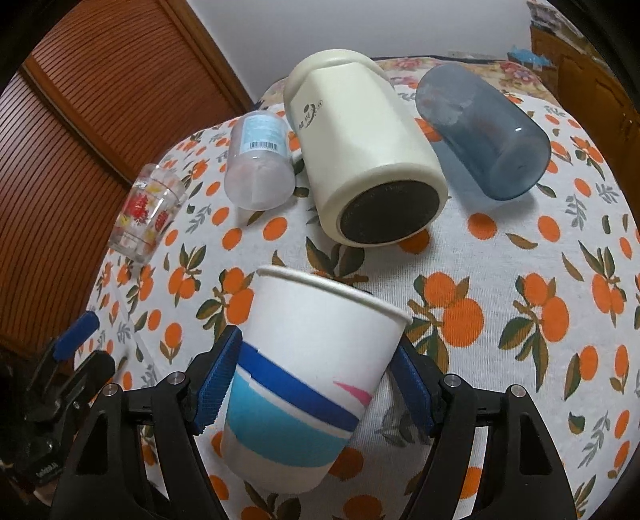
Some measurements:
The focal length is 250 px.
Q1. Give me the direct distance from the surface at column 211, row 106 to the surface at column 128, row 228. Use mm. Answer in a sentence.
A1. My estimate is 1036 millimetres.

Q2. Based on this photo, what's the distance between the surface at column 421, row 234 and the surface at column 403, row 127? Use mm. Tell me briefly.
A2. roughly 69 millimetres

Q3. From where this photo was taken, how far away is the surface at column 211, row 106? Use mm. Tell me briefly.
A3. Estimated at 907 millimetres.

Q4. How much distance lies between the surface at column 249, row 108 and the surface at column 297, row 70, point to point? Use mm. Tell me briefly.
A4. Estimated: 1364 millimetres.

Q5. Need depth of the surface at column 128, row 228 from the camera. Use mm. Tell me briefly.
A5. Estimated at 204 millimetres.

Q6. Pick the farther one: the surface at column 213, row 315 or the surface at column 249, row 108. Answer in a sentence.
A6. The surface at column 249, row 108 is the more distant one.

Q7. What's the depth of the surface at column 421, row 234 in this frame? Use mm. Tell me briefly.
A7. 142 millimetres.

Q8. Who's closer to the camera, the surface at column 297, row 70 or the surface at column 403, row 127? Tell me briefly.
A8. the surface at column 403, row 127

